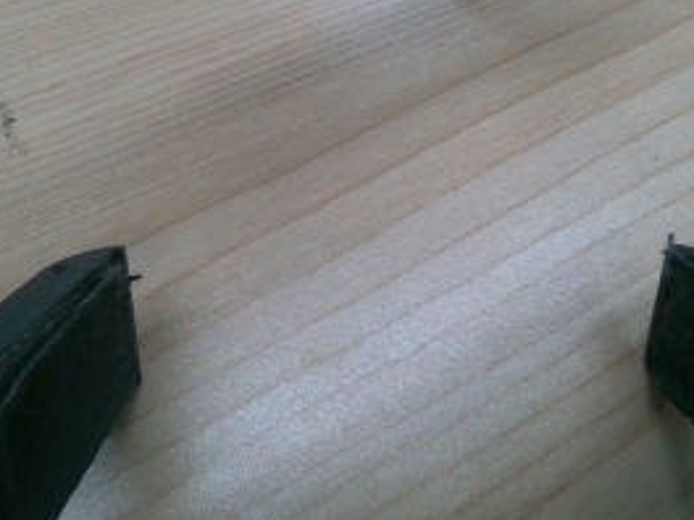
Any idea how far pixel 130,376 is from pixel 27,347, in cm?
About 3.5 centimetres
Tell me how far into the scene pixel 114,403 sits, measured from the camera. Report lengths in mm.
About 83 millimetres
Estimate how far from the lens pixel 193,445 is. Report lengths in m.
About 0.094 metres
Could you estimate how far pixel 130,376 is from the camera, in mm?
About 94 millimetres
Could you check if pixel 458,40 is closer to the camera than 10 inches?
Yes
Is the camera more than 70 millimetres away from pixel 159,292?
Yes
